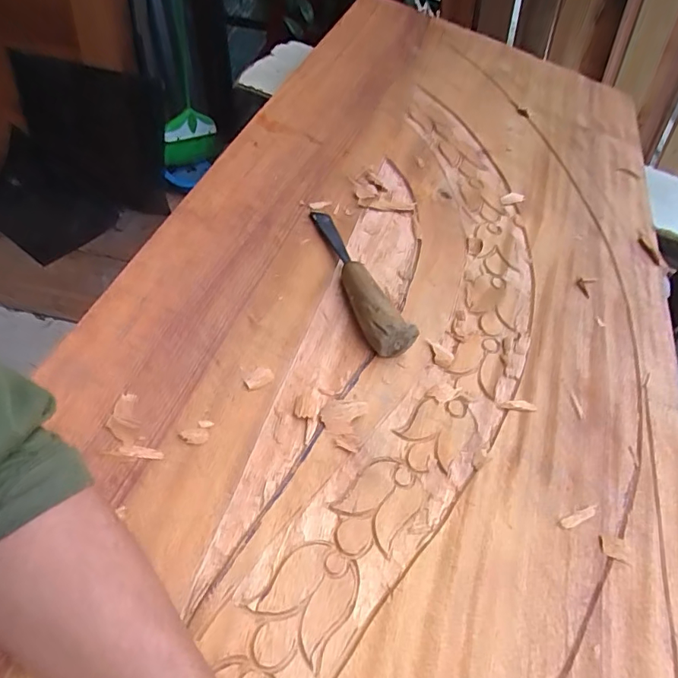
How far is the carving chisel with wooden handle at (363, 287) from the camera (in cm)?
52.6
